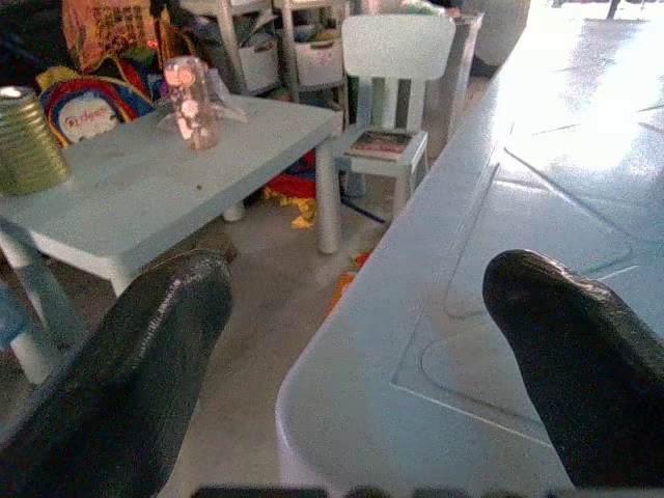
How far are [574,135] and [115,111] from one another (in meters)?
1.236

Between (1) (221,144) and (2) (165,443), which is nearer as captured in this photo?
(2) (165,443)

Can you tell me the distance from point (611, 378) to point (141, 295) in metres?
0.078

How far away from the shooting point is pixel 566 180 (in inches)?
7.86

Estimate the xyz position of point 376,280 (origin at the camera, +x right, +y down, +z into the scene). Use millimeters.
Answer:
(15, 11, 149)

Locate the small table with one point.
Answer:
[157, 187]

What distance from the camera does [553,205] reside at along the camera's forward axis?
17.9 centimetres

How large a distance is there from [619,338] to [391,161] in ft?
3.744

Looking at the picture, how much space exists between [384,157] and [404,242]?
1.057 meters

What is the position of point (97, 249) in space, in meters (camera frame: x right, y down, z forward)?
(-0.369, 0.002, 0.653)

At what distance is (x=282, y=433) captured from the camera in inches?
4.09

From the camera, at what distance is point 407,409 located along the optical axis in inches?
4.24

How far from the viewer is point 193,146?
92.8 cm

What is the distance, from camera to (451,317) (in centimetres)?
13.5

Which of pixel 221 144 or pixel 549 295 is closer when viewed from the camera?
pixel 549 295

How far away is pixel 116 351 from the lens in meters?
0.062

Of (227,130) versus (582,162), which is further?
(227,130)

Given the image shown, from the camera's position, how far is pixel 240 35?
1.463m
